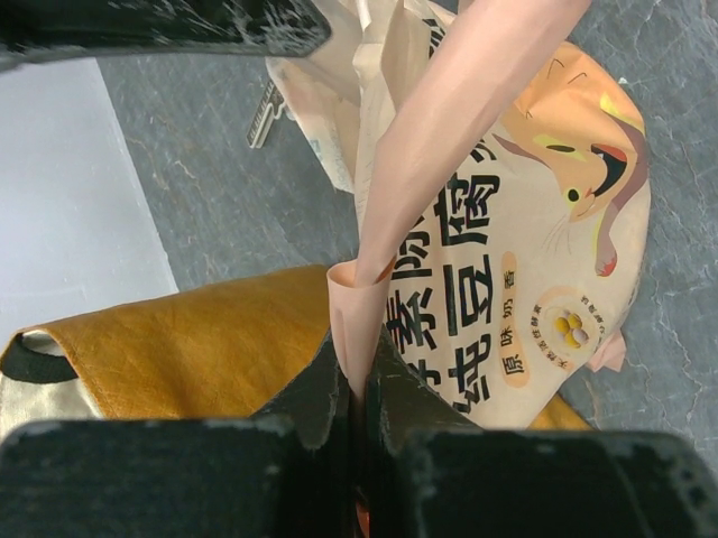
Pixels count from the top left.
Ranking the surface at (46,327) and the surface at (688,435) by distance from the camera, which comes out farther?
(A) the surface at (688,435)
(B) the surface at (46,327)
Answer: (A)
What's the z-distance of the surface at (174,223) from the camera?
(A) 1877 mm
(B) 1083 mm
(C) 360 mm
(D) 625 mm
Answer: (D)
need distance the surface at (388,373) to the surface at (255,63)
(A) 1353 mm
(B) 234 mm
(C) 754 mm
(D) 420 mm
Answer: (D)
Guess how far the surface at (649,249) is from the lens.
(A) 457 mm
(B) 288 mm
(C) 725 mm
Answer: (B)
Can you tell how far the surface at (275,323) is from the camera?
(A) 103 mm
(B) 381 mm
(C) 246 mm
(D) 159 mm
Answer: (C)
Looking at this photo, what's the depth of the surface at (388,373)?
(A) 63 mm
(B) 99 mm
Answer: (B)
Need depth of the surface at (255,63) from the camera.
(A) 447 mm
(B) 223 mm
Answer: (A)
